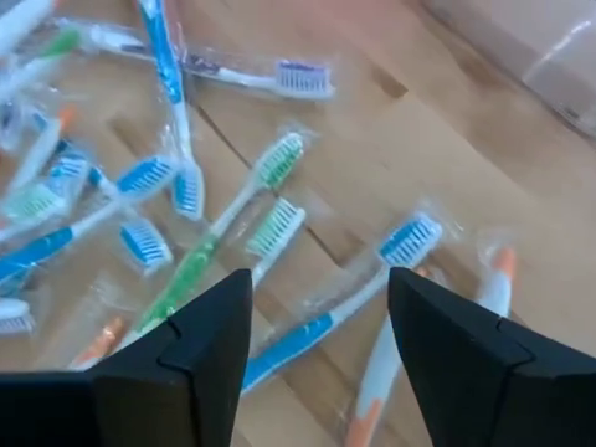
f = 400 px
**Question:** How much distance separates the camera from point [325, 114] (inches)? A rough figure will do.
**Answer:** 8

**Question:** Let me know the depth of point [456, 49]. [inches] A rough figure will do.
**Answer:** 8

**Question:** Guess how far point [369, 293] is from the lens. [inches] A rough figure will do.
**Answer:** 7

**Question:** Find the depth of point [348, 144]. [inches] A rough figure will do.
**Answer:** 8

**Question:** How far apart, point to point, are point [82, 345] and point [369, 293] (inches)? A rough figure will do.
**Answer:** 6

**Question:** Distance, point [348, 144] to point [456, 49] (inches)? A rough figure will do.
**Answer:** 3

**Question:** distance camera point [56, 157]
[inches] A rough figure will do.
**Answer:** 9

